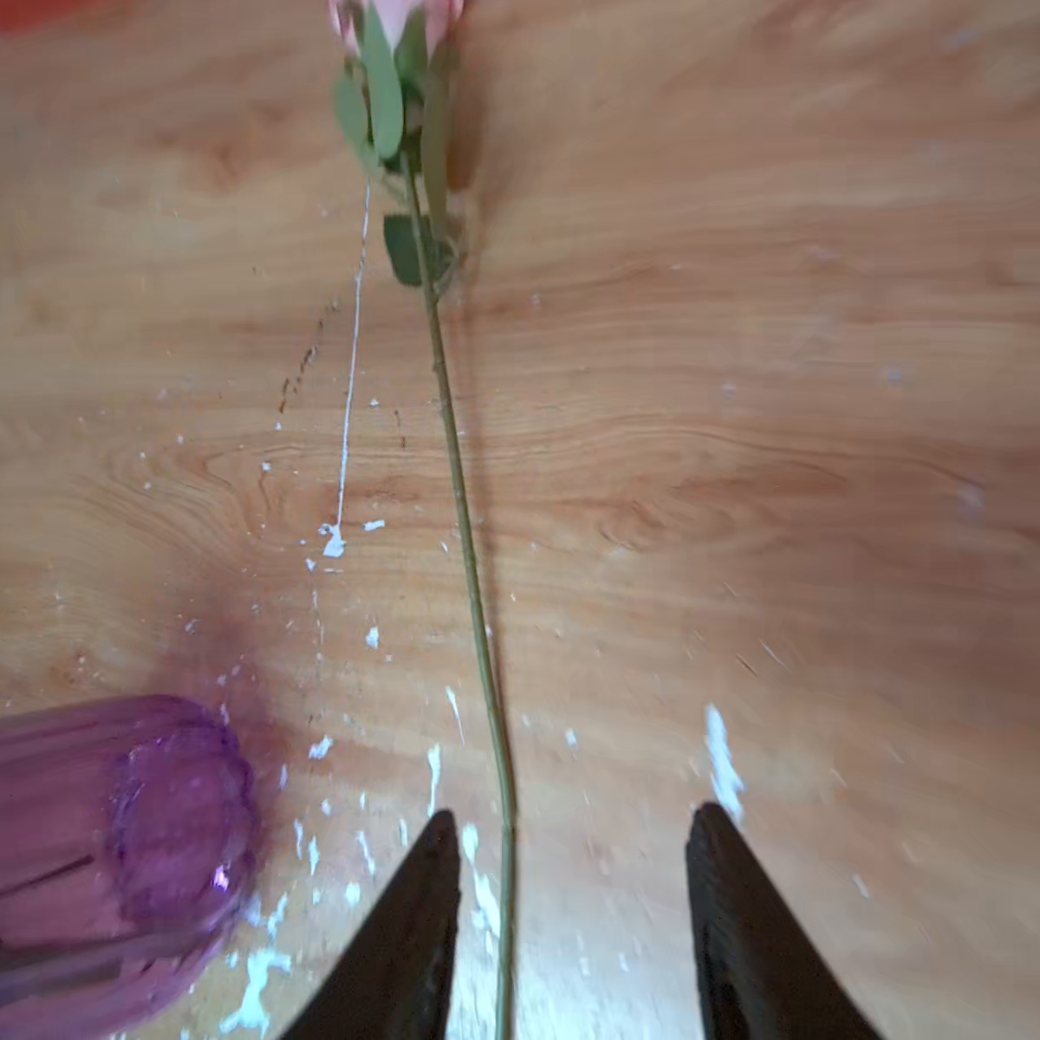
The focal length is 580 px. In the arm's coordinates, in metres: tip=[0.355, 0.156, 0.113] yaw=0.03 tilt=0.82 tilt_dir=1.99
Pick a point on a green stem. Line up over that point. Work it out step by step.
Green stem: pixel (461, 500)
Spot straight below the gripper: (687, 758)
Error right in the picture ≈ -0.078 m
Error up in the picture ≈ 0.082 m
Picture right, in the arm's axes = (cos(yaw), sin(yaw)) = (cos(0.03), sin(0.03)) = (1.000, 0.030)
Picture up, in the arm's axes = (-sin(yaw), cos(yaw)) = (-0.030, 1.000)
Move = error right * picture right + error up * picture up = -0.078 * (1.000, 0.030) + 0.082 * (-0.030, 1.000) = (-0.080, 0.080) m
Goal = tip + move = (0.355, 0.156) + (-0.080, 0.080) = (0.275, 0.236) m
Length of the move = sqrt((-0.080)^2 + 0.080^2) = 0.113 m
Lined up before the move (within 0.02 m)? 0.113 >= 0.02, so no
